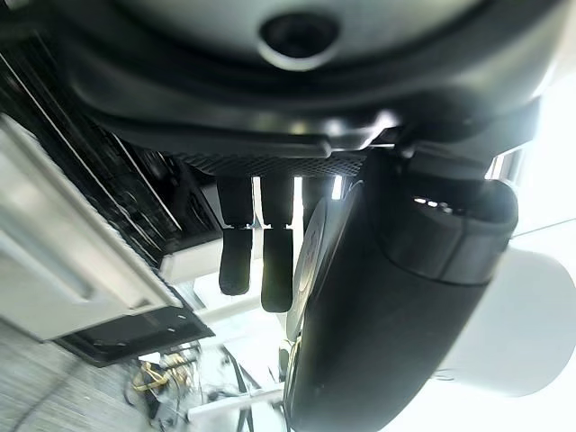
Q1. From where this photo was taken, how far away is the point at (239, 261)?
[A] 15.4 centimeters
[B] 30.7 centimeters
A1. A

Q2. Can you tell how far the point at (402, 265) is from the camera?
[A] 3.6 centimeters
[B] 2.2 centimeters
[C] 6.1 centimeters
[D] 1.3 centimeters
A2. C

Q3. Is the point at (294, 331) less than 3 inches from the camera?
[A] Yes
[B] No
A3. B

